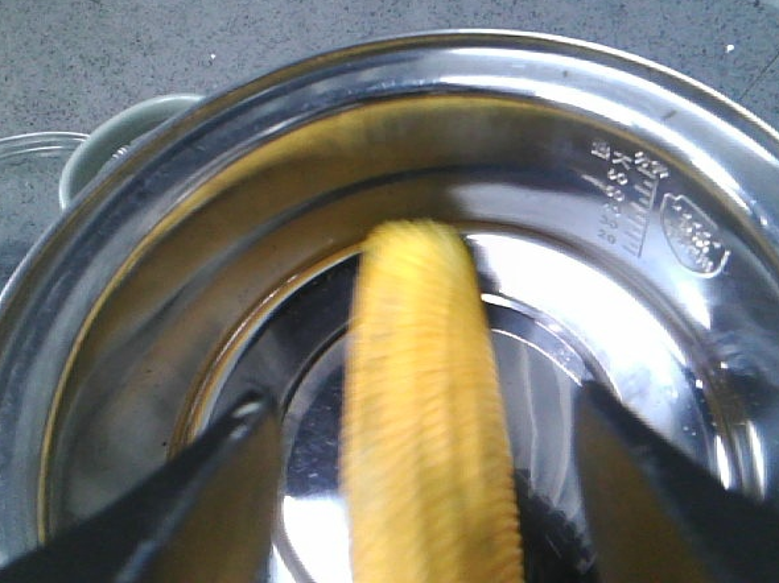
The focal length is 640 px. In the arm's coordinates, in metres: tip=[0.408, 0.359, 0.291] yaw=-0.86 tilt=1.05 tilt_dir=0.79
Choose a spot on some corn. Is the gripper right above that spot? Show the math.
Corn: at (427, 480)
Spot straight below the gripper: (465, 531)
Error right in the image: about -0.009 m
Error up in the image: about 0.011 m
Image right, in the arm's axes = (cos(yaw), sin(yaw)) = (cos(-0.86), sin(-0.86)) = (0.652, -0.758)
Image up, in the arm's axes = (-sin(yaw), cos(yaw)) = (0.758, 0.652)
Move = error right * image right + error up * image up = -0.009 * (0.652, -0.758) + 0.011 * (0.758, 0.652) = (0.002, 0.014) m
New position = tip + move = (0.408, 0.359) + (0.002, 0.014) = (0.410, 0.373) m
Distance to move = sqrt(0.002^2 + 0.014^2) = 0.014 m
Lined up (within 0.02 m)? 0.014 < 0.02, so yes
